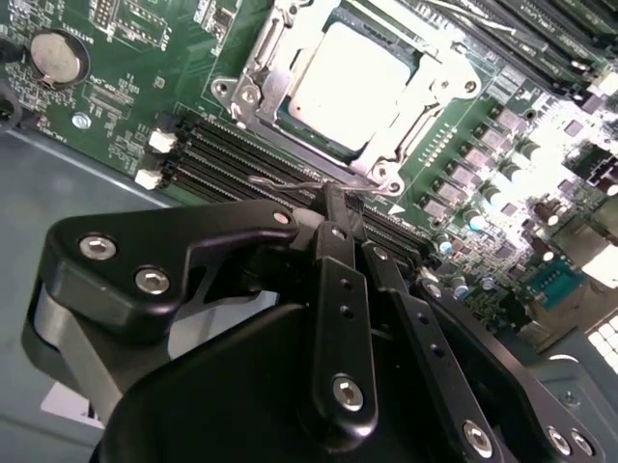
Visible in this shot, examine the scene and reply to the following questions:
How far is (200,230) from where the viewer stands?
0.090 m

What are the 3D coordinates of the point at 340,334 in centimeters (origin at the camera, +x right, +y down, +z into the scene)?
(0.6, 2.1, 7.6)

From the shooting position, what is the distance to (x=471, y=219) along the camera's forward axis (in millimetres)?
190

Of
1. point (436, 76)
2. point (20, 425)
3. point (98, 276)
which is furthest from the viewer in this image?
point (20, 425)

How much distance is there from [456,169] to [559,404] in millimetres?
114

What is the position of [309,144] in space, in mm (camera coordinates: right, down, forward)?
(1, -40, 179)

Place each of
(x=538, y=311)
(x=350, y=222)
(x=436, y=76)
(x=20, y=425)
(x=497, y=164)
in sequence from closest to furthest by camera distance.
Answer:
1. (x=350, y=222)
2. (x=436, y=76)
3. (x=497, y=164)
4. (x=538, y=311)
5. (x=20, y=425)

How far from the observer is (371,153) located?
17.6 centimetres

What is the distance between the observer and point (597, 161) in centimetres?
17.4

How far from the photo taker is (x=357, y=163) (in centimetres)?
17.8

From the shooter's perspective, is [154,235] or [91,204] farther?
[91,204]

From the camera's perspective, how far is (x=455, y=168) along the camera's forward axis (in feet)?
0.588

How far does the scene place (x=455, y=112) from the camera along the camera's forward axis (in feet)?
0.566

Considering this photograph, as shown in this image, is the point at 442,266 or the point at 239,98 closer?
the point at 239,98

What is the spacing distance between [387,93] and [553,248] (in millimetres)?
128

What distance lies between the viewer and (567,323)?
20.0cm

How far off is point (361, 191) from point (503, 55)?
84 mm

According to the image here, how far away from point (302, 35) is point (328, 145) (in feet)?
0.159

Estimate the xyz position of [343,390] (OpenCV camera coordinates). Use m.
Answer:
(0.006, 0.027, 0.064)

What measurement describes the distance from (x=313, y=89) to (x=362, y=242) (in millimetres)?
74

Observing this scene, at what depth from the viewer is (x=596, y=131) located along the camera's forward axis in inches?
6.89
